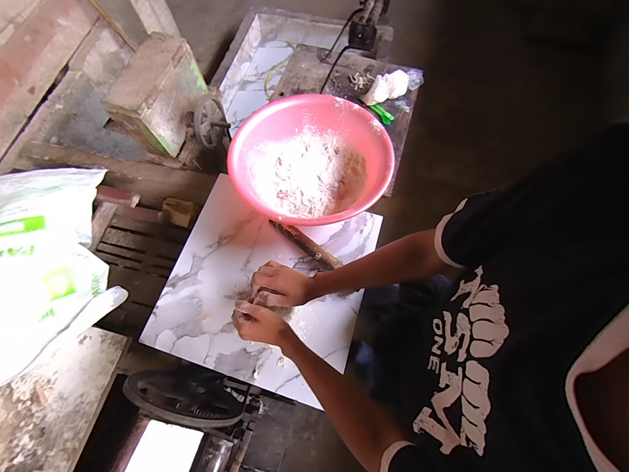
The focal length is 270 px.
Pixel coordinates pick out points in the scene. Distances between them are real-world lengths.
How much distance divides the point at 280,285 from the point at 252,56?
222.9cm

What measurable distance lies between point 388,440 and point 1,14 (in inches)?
75.42

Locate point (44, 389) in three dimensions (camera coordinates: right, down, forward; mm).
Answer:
(-814, 463, 806)

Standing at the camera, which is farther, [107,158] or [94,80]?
[94,80]

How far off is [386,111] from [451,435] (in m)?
0.847

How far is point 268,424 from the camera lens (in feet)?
2.538

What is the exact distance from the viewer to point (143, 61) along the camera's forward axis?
87.5 cm

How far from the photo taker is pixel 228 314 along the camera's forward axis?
2.173 feet

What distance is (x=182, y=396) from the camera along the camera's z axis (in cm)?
59.2

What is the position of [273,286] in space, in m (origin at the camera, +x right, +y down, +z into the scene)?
(-0.081, 0.101, 0.534)

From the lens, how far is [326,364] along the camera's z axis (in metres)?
0.468

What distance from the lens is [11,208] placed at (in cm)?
79.6

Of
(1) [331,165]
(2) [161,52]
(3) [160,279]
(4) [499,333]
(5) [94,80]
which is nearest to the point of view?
(4) [499,333]

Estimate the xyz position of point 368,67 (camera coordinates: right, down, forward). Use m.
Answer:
(0.195, -0.605, 0.958)

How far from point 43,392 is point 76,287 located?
31.5 cm

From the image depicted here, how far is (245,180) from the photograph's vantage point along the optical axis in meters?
0.690

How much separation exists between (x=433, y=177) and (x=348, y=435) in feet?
5.687

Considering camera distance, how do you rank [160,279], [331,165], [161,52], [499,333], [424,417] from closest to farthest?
[499,333] < [424,417] < [331,165] < [161,52] < [160,279]

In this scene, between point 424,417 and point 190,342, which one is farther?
point 190,342

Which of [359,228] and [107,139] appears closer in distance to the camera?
[359,228]

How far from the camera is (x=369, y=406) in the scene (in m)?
0.407

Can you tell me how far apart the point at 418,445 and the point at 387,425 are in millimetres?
97

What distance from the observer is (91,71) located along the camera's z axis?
139.5 cm
